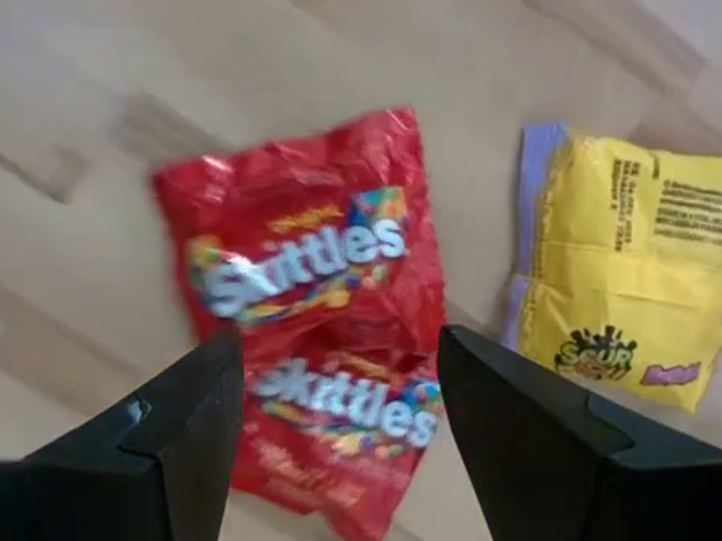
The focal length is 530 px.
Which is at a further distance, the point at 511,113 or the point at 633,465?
the point at 511,113

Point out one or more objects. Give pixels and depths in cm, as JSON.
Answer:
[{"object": "yellow packet", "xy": [632, 260], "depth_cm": 15.3}]

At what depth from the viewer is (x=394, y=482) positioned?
6.35 inches

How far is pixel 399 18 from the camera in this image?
0.15 m

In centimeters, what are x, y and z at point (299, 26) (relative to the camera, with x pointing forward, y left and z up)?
(14.7, 1.8, 6.9)

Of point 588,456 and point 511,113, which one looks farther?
point 511,113

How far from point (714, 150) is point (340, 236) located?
0.376 feet

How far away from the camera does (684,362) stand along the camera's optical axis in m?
0.16

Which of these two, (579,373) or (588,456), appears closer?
(588,456)

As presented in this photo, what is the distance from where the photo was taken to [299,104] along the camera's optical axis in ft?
0.49

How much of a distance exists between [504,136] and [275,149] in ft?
0.22

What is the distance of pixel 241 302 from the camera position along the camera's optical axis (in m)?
0.15

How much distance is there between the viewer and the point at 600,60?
15.8 centimetres

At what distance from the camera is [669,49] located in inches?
6.26

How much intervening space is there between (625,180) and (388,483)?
0.363 feet

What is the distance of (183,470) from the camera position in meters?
0.06

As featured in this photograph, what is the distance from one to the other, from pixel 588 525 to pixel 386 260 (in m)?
0.09

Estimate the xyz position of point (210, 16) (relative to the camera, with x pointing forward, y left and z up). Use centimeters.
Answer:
(14.3, 4.2, 7.1)
